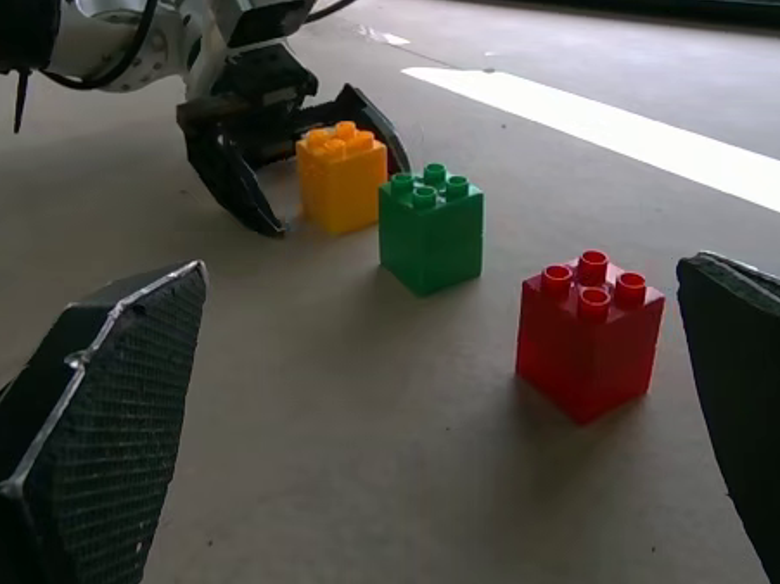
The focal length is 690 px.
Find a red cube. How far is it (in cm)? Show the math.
Position in the image: (590, 317)
Opposite edges: (519, 330), (656, 343)
Size in the image = √((656 - 519)² + (343 - 330)²) = 138 px
Real size ≈ 4.1 cm
Distance from the camera = focal length · real size / size in the image = 690 · 4.1 / 138 = 20.5 cm
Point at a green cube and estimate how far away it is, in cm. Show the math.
Position in the image: (433, 213)
Opposite edges: (431, 165), (431, 292)
Size in the image = 292 - 165 = 127 px
Real size ≈ 5.0 cm
Distance from the camera = focal length · real size / size in the image = 690 · 5.0 / 127 = 27.2 cm
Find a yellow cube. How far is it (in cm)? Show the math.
Position in the image: (339, 161)
Opposite edges: (337, 124), (351, 230)
Size in the image = √((351 - 337)² + (230 - 124)²) = 107 px
Real size ≈ 4.9 cm
Distance from the camera = focal length · real size / size in the image = 690 · 4.9 / 107 = 31.6 cm
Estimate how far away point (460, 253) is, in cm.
27.3
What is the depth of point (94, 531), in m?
0.066
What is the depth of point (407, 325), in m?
0.254
